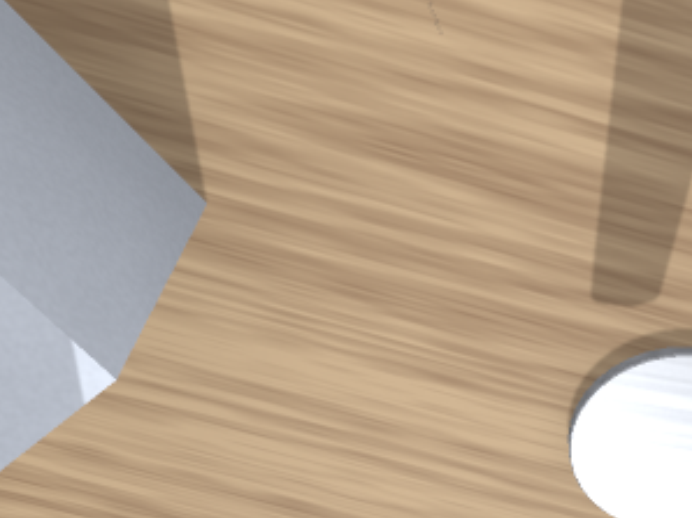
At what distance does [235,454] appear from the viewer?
0.14 metres

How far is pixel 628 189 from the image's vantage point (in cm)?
12.0

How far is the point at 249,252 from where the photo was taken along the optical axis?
12.8 cm

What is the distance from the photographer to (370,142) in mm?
121

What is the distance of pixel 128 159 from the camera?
4.66 inches

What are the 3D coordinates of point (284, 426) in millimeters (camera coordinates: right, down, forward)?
(-7, 20, 139)

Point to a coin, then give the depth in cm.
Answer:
(676, 437), 13.1 cm

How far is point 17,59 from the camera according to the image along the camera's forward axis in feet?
0.37

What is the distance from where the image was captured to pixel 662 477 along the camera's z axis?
13.4 cm

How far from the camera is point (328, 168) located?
0.12 meters
